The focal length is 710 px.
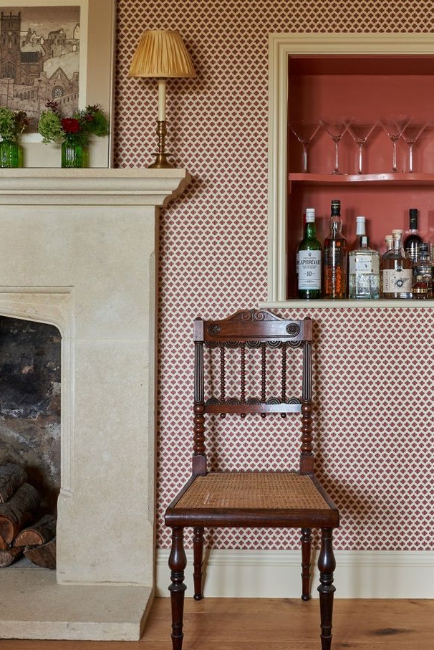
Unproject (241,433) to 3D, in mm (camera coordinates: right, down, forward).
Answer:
(89, 394, 2577)

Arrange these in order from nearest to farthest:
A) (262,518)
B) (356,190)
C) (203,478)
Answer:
(262,518), (203,478), (356,190)

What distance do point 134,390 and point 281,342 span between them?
542 mm

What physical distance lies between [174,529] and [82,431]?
63cm

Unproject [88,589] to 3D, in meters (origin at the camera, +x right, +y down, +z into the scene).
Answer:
(-0.44, 0.90, 2.42)

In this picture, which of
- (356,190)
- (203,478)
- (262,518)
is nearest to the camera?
(262,518)

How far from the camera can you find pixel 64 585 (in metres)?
2.45

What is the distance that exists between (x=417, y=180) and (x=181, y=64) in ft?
3.03

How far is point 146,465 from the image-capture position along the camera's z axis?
249 cm

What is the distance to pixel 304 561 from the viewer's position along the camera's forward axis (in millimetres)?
2487

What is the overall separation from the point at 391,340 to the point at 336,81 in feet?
3.48

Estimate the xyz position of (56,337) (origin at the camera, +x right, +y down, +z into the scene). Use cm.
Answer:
(-64, 5, 285)

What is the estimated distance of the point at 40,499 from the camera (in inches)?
111

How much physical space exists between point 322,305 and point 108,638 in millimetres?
1306

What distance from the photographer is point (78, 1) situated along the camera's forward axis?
2.53 meters

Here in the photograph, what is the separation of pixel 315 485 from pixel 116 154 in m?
1.35

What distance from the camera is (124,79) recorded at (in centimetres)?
257

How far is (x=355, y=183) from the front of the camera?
271cm

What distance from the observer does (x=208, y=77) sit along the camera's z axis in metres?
2.57

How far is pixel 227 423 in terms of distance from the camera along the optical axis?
2582mm

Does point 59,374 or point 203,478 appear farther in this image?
point 59,374

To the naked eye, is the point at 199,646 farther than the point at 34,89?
No

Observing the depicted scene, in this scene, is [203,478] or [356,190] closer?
[203,478]
